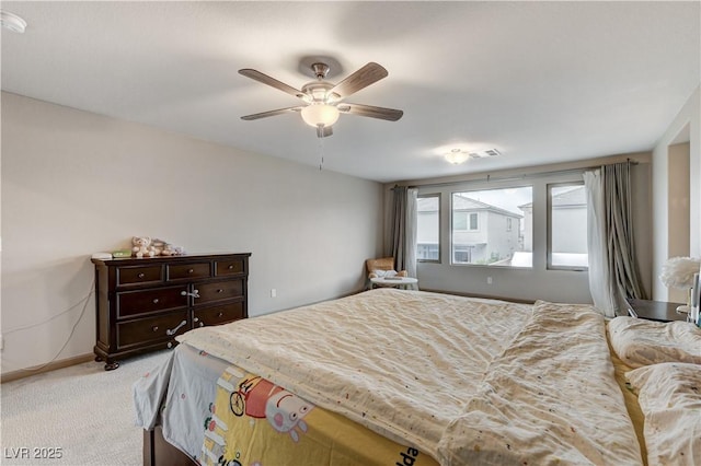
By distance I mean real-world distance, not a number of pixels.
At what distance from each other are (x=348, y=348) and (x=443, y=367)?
442 millimetres

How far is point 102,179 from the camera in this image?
311cm

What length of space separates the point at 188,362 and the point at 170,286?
2.01 m

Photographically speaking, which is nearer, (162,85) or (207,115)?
(162,85)

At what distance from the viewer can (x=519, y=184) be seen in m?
5.49

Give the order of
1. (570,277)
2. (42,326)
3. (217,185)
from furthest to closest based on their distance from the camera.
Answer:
(570,277)
(217,185)
(42,326)

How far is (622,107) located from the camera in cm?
285

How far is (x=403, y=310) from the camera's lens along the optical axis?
234cm

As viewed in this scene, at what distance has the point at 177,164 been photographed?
12.1ft

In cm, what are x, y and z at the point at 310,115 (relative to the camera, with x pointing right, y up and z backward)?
(-28, 82, -219)

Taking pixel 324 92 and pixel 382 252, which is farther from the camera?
pixel 382 252

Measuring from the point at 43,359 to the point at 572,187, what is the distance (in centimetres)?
700

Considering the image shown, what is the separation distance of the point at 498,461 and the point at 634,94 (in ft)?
10.5

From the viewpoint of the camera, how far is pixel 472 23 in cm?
174

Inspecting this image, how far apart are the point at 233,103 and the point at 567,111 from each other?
306 cm

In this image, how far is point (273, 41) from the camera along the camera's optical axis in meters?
1.90

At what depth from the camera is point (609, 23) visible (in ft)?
5.63

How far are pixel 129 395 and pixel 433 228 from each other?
18.0 ft

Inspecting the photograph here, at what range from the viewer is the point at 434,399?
103 cm

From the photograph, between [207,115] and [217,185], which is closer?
[207,115]

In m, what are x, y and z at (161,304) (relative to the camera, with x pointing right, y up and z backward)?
(-1.88, -0.71, -3.12)

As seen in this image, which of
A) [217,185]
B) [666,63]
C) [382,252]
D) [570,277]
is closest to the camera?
[666,63]

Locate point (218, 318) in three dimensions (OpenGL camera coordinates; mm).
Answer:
(-1512, -985, -3598)
